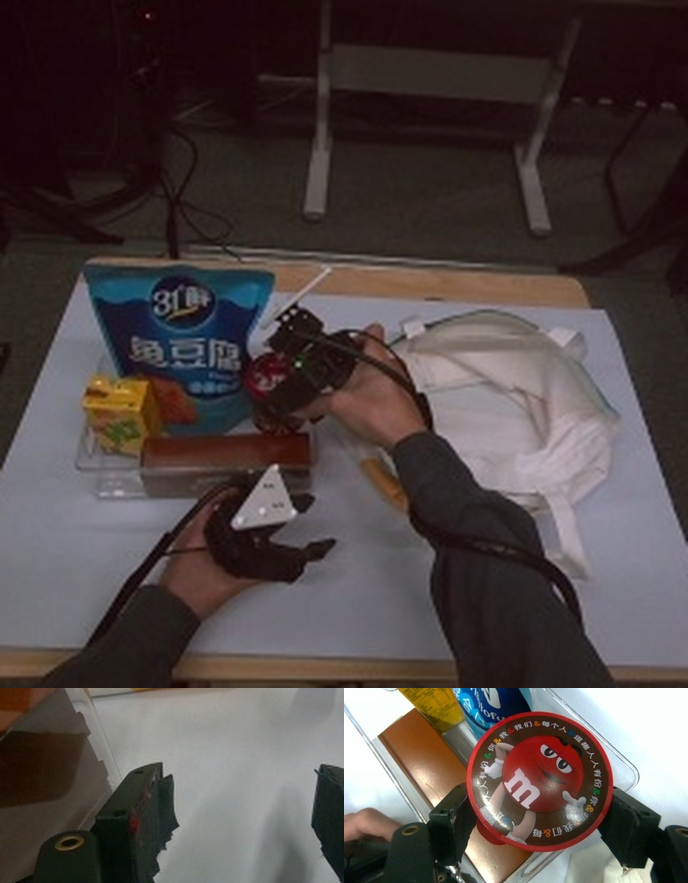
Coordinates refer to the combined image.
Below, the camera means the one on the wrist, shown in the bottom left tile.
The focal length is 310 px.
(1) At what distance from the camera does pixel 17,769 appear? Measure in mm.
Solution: 80mm.
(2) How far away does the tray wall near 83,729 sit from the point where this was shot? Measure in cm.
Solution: 9.6cm.
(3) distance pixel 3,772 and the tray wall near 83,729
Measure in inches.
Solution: 1.0in.
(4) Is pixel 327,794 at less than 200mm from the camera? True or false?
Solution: True.
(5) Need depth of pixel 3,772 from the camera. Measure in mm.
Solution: 77mm.
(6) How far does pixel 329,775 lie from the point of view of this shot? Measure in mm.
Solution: 83mm.
